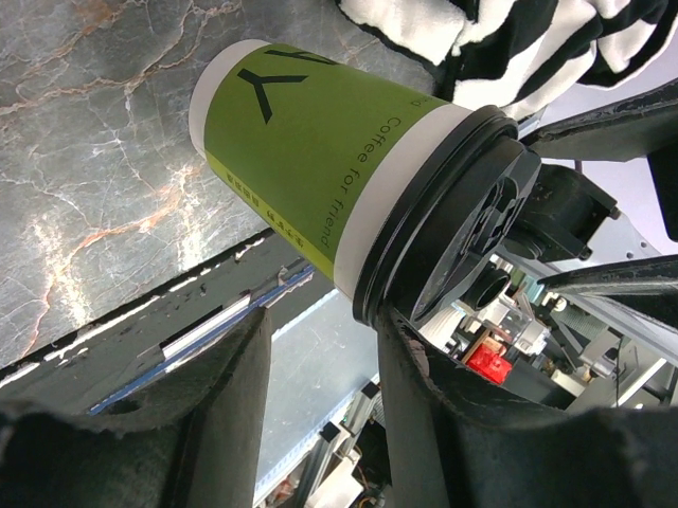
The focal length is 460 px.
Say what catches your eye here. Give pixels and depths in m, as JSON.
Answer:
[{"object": "cup", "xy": [296, 148], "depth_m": 0.152}]

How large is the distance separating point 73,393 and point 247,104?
17.6 centimetres

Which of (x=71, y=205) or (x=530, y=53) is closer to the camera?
(x=71, y=205)

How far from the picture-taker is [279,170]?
157 millimetres

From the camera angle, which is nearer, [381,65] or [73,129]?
[73,129]

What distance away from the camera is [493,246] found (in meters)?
0.185

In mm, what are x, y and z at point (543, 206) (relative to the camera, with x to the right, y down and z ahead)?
(183, -42, 414)

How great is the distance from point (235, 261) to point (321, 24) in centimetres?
14.1

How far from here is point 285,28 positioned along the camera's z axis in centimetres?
20.6

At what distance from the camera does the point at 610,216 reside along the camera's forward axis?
0.416m

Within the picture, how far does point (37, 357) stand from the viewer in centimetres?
20.2

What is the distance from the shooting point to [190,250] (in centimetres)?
24.1

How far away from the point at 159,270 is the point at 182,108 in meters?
0.086

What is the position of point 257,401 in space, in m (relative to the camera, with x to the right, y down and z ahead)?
(-0.021, 0.038, 0.118)

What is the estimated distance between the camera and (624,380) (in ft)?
3.008

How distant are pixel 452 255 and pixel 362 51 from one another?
166 mm

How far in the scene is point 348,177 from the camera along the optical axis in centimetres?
14.0

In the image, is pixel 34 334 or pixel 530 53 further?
pixel 530 53
